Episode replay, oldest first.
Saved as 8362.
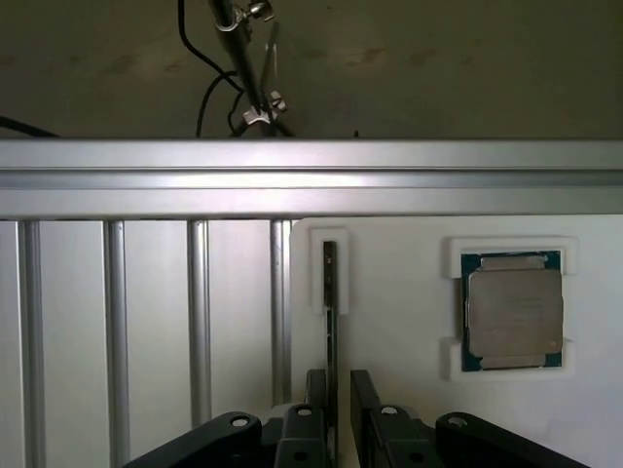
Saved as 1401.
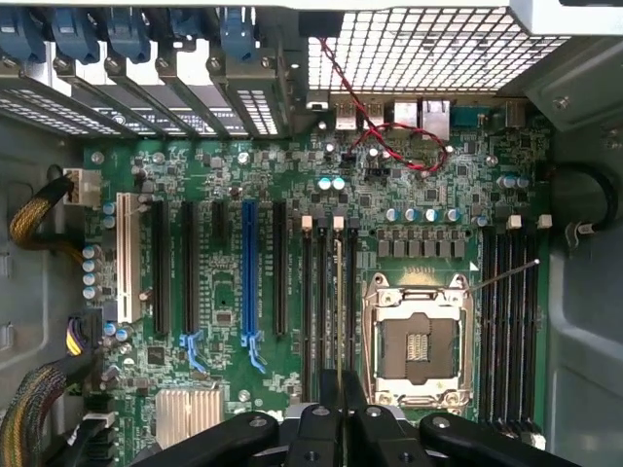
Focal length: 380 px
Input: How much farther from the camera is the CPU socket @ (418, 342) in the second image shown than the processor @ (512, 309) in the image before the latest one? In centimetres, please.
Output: 10.1 centimetres
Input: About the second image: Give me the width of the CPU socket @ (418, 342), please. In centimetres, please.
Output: about 7.1 centimetres
